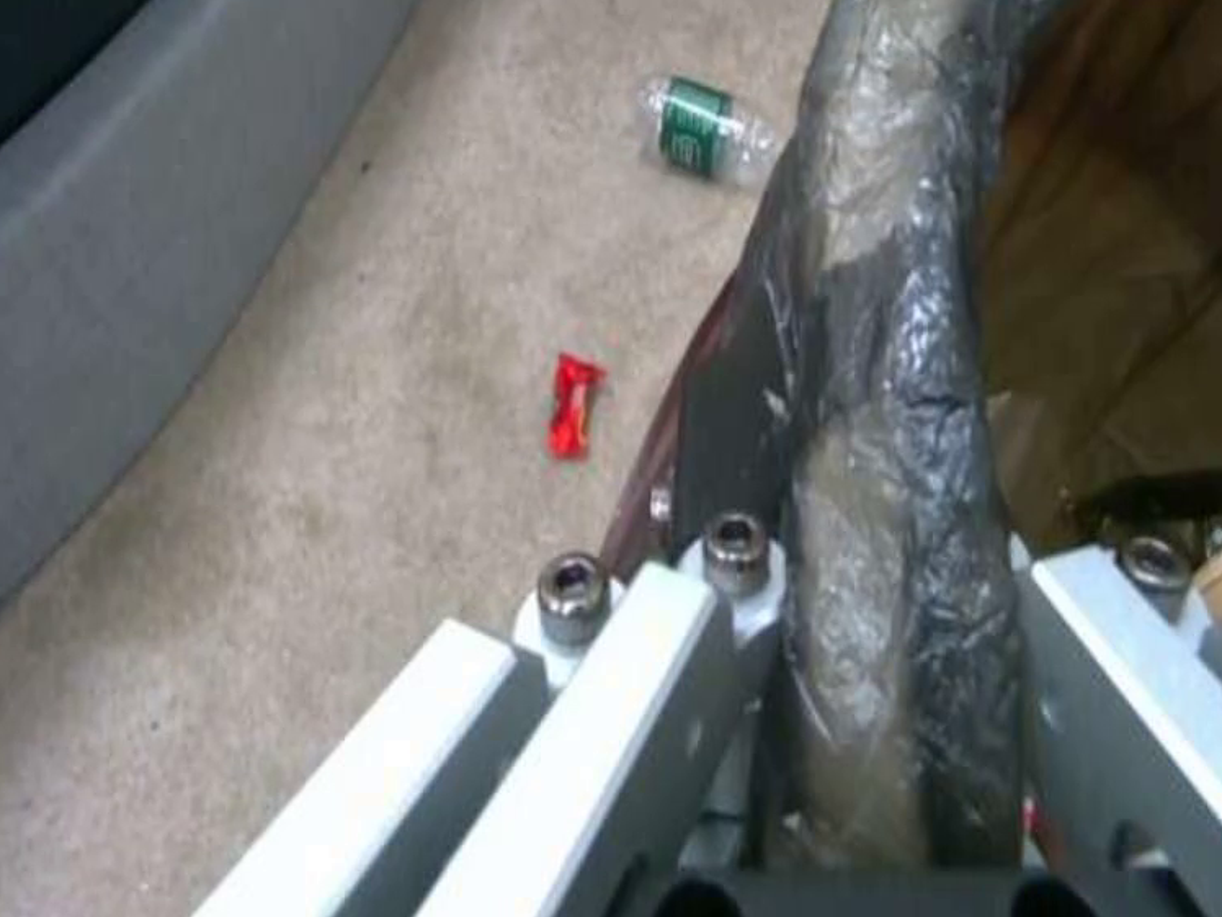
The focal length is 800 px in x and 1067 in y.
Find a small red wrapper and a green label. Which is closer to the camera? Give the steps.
Small red wrapper: at (575, 373), depth ~ 60.6 cm
Green label: at (695, 116), depth ~ 71.0 cm
Depths: 60.6 < 71.0
Answer: small red wrapper
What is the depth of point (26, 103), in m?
0.477
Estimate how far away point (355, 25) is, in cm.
76.2
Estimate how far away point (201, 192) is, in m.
0.588
